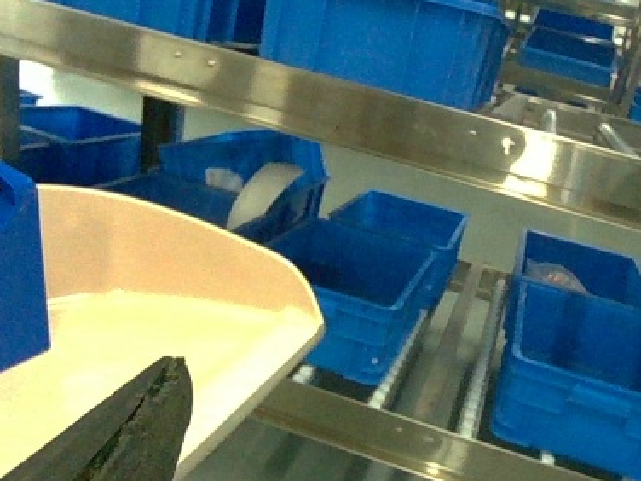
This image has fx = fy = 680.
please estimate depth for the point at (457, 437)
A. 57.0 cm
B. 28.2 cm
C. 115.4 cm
C
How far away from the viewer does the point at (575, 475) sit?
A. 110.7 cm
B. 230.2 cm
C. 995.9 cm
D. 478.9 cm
A
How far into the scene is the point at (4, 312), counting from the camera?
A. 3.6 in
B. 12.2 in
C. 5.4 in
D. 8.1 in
B
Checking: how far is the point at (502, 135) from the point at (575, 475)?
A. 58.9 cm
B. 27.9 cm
A
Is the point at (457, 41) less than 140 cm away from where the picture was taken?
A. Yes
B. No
A
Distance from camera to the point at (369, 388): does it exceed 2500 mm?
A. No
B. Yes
A
